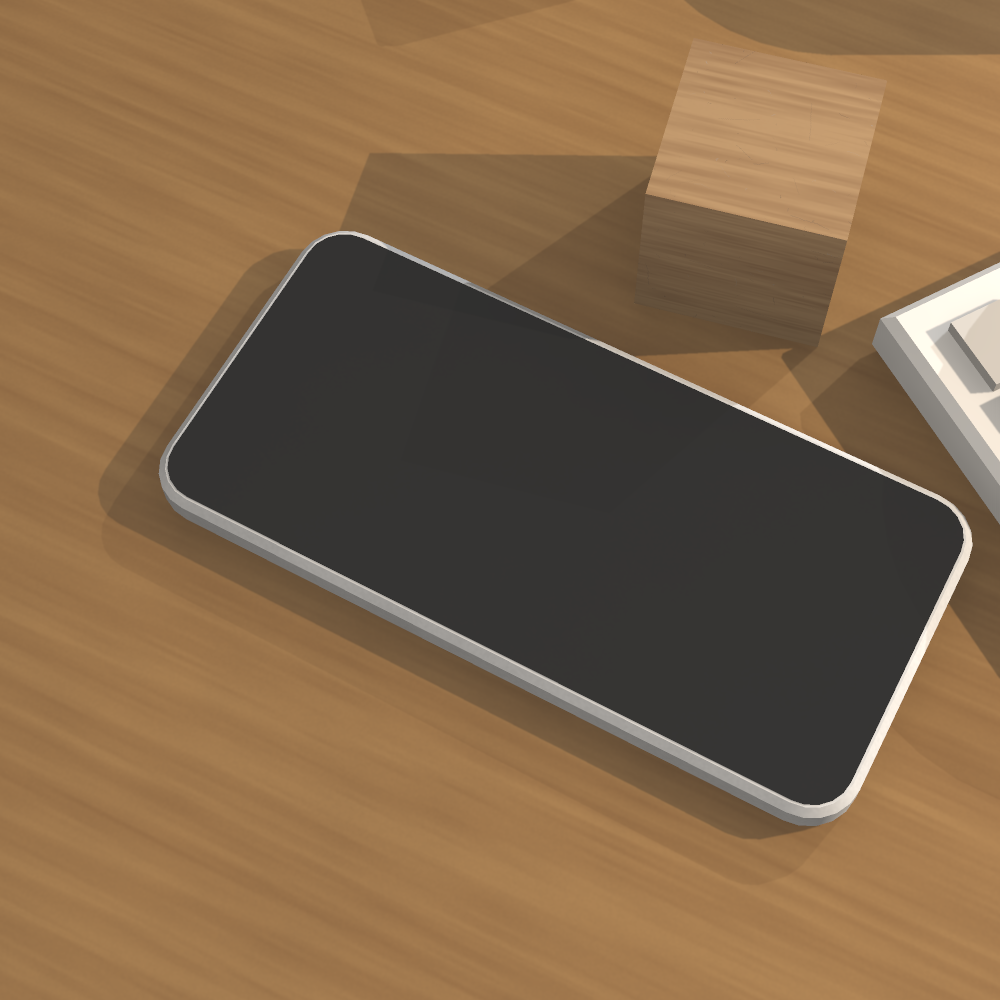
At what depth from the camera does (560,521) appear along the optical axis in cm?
36.5

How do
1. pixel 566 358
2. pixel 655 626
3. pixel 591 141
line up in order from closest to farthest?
1. pixel 655 626
2. pixel 566 358
3. pixel 591 141

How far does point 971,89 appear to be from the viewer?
0.421 metres

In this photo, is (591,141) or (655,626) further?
(591,141)

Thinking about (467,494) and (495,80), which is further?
(495,80)

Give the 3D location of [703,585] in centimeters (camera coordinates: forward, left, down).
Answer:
(35.9, -3.9, 1.6)

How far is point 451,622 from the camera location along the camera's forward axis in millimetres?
356

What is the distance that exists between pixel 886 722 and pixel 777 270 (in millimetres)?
91

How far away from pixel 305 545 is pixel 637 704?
0.233ft

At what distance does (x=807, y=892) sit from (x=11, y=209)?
0.725 feet

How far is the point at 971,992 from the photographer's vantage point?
33.3cm

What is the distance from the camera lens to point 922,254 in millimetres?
401

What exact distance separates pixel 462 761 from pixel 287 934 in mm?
45

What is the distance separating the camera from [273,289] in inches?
15.71

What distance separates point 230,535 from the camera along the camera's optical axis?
36.8 cm

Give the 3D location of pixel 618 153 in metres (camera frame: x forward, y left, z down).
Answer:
(0.414, -0.026, -0.076)

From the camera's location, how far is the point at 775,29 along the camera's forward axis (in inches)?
16.87
